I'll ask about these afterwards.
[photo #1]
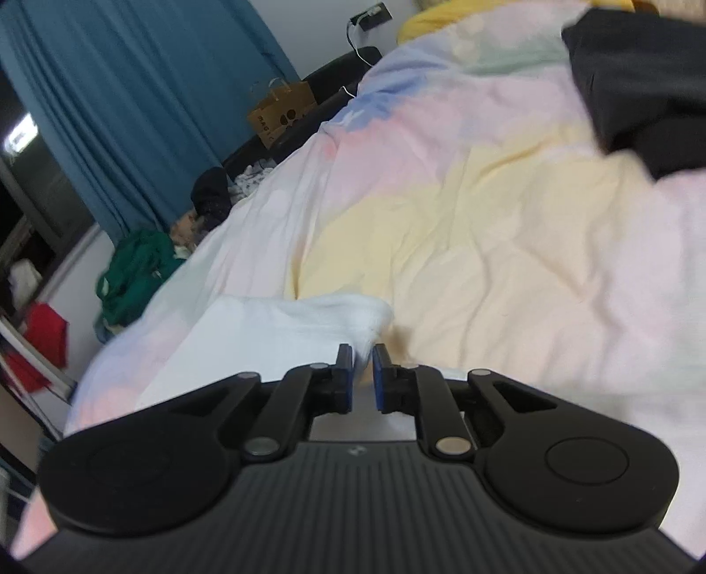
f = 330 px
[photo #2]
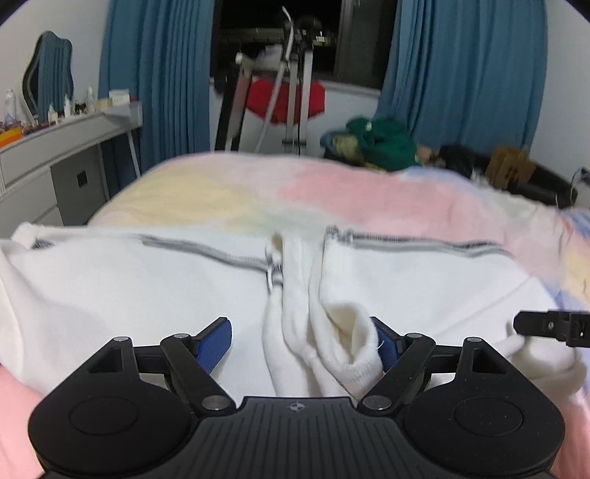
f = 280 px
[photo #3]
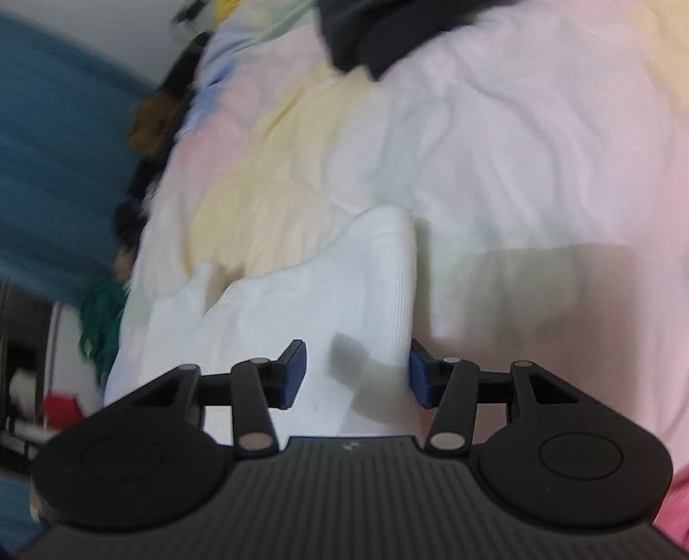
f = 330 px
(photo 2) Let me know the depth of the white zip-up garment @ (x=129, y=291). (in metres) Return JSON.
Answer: {"value_m": 0.191}
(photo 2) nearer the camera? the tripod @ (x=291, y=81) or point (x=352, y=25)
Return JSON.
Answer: {"value": "tripod @ (x=291, y=81)"}
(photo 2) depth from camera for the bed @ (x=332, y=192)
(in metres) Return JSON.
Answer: {"value_m": 0.491}
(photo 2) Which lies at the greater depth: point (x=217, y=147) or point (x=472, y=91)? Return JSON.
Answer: {"value": "point (x=472, y=91)"}
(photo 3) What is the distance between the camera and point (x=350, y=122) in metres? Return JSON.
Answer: {"value_m": 0.296}
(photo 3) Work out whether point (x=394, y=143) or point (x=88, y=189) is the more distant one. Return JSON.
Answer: {"value": "point (x=88, y=189)"}
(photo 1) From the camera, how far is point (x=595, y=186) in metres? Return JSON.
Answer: {"value_m": 0.221}
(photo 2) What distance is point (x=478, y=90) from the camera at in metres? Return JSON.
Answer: {"value_m": 1.317}
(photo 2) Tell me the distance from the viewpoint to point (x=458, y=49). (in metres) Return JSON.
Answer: {"value_m": 1.175}
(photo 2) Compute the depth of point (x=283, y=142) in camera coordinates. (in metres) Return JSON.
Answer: {"value_m": 1.297}
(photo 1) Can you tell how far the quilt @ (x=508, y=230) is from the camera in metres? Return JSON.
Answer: {"value_m": 0.251}
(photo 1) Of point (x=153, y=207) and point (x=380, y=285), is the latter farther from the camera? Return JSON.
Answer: {"value": false}
